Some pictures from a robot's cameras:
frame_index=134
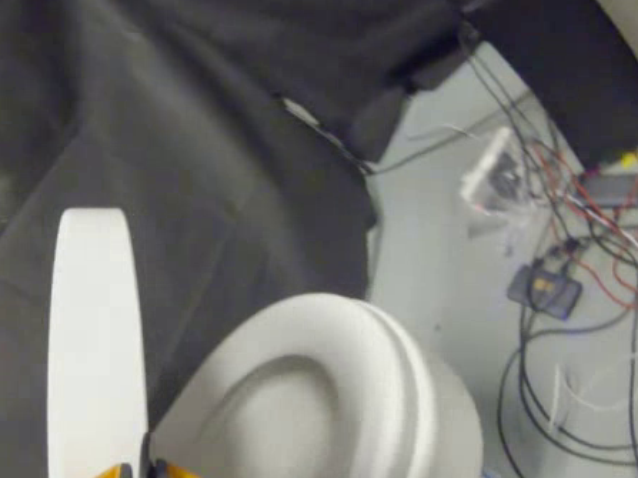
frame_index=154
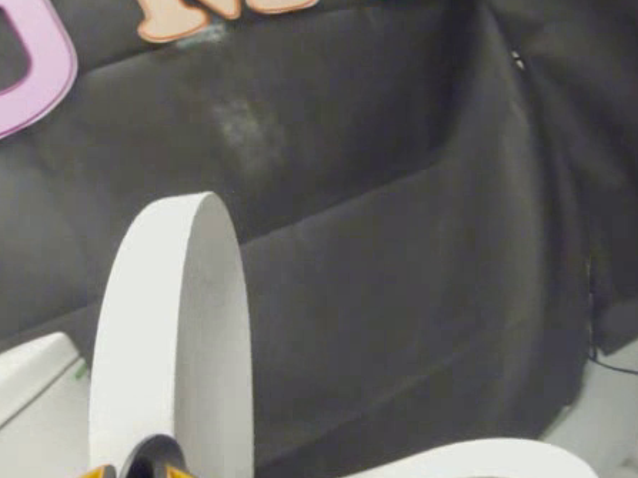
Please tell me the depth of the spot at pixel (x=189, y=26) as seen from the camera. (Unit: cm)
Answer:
63.4
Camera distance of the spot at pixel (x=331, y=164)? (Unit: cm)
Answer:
72.9
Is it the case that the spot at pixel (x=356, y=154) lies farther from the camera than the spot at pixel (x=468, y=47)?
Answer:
No
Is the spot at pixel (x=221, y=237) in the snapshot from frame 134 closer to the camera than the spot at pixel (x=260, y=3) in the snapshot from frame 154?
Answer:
No
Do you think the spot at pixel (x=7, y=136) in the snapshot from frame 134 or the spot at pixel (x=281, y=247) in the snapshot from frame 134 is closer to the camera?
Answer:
spot at pixel (x=7, y=136) in the snapshot from frame 134
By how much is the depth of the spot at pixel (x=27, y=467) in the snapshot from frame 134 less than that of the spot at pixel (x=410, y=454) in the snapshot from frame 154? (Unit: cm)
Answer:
28.6
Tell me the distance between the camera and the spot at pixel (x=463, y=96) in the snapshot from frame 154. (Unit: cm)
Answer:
84.8
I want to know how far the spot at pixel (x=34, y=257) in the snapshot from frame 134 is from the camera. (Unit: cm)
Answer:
60.3
